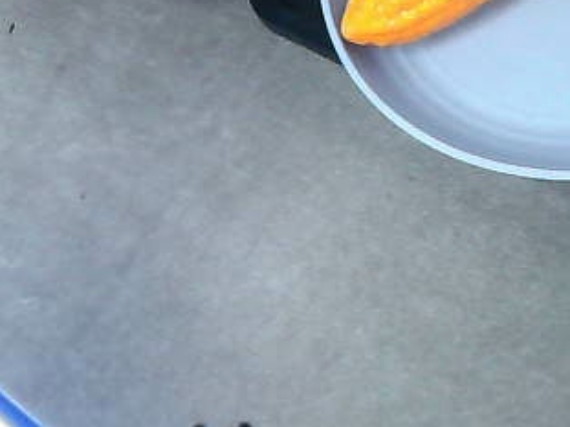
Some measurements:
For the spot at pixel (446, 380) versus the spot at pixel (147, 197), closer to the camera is the spot at pixel (446, 380).
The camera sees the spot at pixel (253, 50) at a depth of 38.2 cm.
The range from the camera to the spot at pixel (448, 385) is 31.4 cm.
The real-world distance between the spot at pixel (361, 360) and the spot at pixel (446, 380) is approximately 3.3 cm.
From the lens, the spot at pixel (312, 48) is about 36.9 cm away.
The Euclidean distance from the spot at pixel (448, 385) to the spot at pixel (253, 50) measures 17.3 cm.
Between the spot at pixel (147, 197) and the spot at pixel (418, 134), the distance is 13.1 cm.
